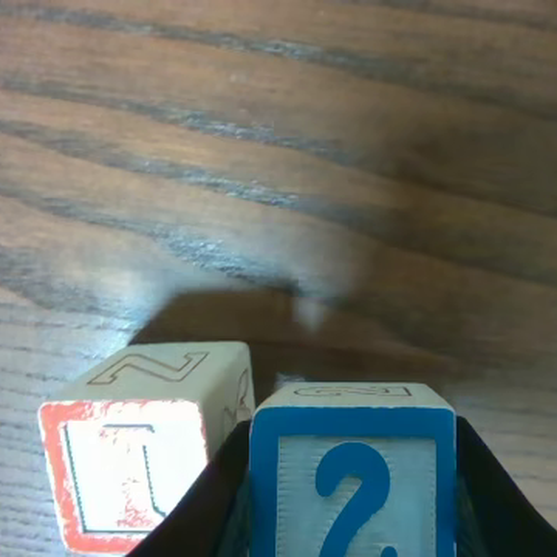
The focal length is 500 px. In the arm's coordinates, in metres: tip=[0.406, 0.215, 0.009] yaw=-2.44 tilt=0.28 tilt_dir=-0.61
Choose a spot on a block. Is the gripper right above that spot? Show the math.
Block: at (353, 463)
Going straight down, the gripper lands at: (342, 460)
Offset right in the image ≈ 0.004 m
Offset up in the image ≈ 0.009 m
Image right, in the arm's axes = (cos(yaw), sin(yaw)) = (cos(-2.44), sin(-2.44)) = (-0.764, -0.645)
Image up, in the arm's axes = (-sin(yaw), cos(yaw)) = (0.645, -0.764)
Move = offset right × image right + offset up × image up = 0.004 × (-0.764, -0.645) + 0.009 × (0.645, -0.764) = (0.003, -0.009) m
New position = tip + move = (0.406, 0.215) + (0.003, -0.009) = (0.409, 0.206) m
Length of the move = √(0.003² + (-0.009)²) = 0.009 m
Lined up (within 0.02 m)? 0.009 < 0.02, so yes
